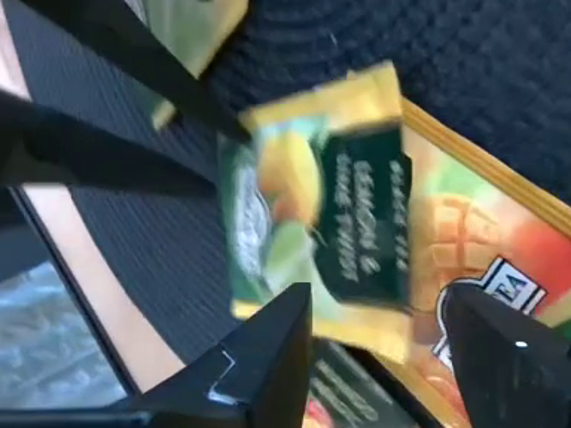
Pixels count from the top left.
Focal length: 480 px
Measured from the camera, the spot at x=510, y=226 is 9.5 cm away.
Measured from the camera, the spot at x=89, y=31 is 11.9 cm away.
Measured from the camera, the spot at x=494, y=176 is 9.6 cm away.
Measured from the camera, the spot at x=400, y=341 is 11.5 cm away.
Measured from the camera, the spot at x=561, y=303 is 8.8 cm away.
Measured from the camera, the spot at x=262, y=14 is 13.3 cm away.
